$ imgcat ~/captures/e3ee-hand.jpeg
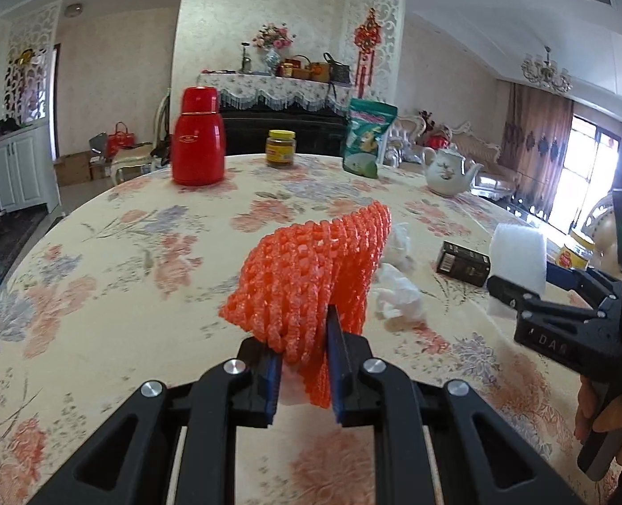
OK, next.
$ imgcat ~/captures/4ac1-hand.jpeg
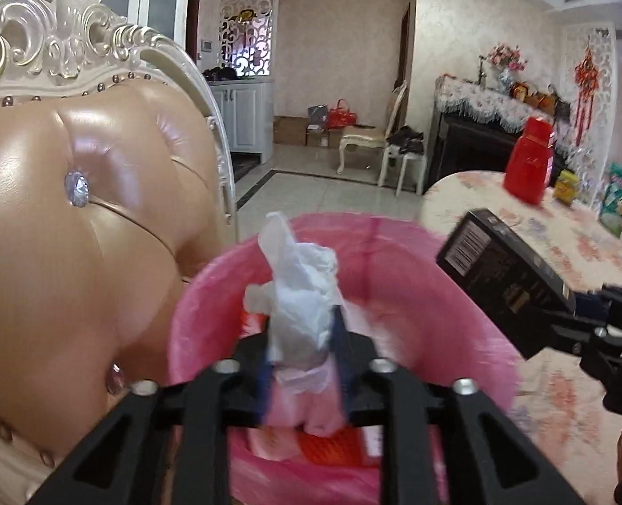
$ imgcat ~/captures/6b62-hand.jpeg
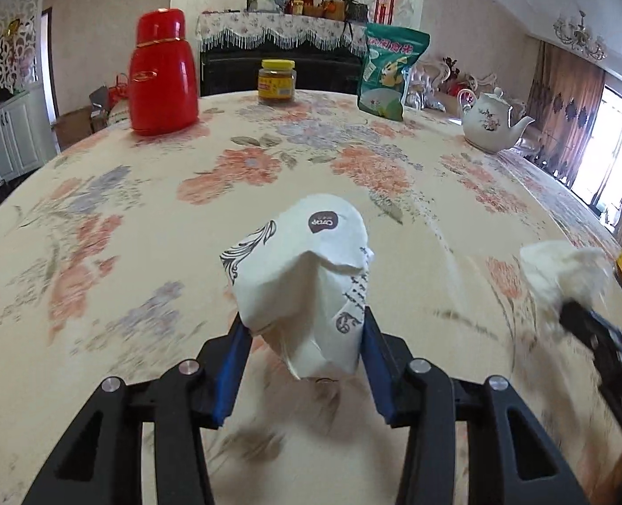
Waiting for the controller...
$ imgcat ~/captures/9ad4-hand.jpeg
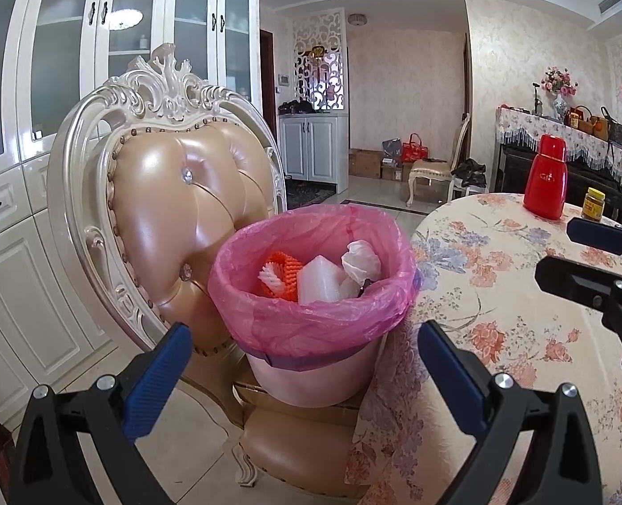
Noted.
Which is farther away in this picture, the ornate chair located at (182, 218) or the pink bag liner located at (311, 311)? The ornate chair
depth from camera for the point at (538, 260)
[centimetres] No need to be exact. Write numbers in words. Thirty-seven centimetres
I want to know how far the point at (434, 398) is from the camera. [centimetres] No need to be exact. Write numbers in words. Nineteen centimetres
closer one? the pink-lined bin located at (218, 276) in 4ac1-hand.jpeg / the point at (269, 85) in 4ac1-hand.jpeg The pink-lined bin located at (218, 276) in 4ac1-hand.jpeg
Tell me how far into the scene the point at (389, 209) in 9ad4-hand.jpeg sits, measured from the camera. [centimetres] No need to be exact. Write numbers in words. Two hundred eighty-three centimetres
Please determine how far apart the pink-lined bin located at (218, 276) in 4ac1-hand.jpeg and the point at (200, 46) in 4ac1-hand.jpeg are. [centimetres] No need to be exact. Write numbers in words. Three hundred thirty-eight centimetres
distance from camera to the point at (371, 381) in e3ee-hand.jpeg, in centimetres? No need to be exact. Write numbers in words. Seven centimetres
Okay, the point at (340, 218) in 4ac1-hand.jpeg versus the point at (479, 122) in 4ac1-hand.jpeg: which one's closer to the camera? The point at (340, 218) in 4ac1-hand.jpeg
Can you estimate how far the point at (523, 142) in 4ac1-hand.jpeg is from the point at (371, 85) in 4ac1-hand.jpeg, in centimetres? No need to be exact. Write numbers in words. Three hundred fifty centimetres
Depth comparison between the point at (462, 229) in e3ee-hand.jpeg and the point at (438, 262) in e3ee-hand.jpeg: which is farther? The point at (462, 229) in e3ee-hand.jpeg
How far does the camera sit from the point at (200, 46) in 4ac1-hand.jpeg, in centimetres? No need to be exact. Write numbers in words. Two hundred thirty centimetres
